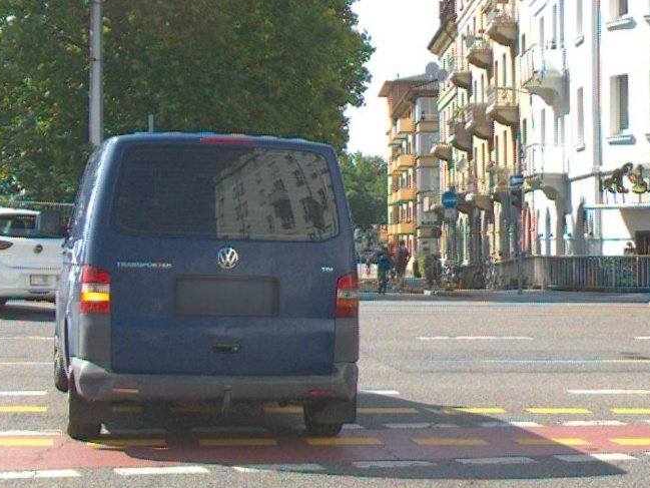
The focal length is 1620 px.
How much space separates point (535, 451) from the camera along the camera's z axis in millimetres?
10504

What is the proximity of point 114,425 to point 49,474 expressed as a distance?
0.89 metres

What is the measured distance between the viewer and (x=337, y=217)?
10.1 meters

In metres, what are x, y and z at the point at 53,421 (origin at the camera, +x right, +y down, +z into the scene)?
(-1.92, 1.20, 11.73)

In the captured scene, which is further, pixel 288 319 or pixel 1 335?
pixel 1 335

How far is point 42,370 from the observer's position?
15570mm

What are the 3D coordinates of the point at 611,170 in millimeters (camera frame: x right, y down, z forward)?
(8966, -2184, 50082)

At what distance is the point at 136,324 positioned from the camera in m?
9.80

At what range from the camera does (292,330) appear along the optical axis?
9.93m

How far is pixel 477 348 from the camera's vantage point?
62.1ft

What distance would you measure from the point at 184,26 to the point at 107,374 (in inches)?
1403

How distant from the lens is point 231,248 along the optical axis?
989cm

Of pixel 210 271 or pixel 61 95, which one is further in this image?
pixel 61 95

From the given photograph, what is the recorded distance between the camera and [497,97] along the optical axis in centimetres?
7859

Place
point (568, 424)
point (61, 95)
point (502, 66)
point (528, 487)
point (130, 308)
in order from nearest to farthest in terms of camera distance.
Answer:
point (528, 487), point (130, 308), point (568, 424), point (61, 95), point (502, 66)

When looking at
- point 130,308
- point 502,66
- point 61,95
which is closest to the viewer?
point 130,308

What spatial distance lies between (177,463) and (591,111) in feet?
141

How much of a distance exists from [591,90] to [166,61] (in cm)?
1372

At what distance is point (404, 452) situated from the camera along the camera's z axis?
10.2m

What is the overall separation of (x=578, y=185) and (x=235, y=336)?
4554 centimetres

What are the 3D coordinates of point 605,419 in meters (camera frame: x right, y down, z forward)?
(2.13, 1.27, 12.22)

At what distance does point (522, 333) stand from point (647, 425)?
9.21 metres

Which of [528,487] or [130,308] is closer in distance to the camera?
[528,487]
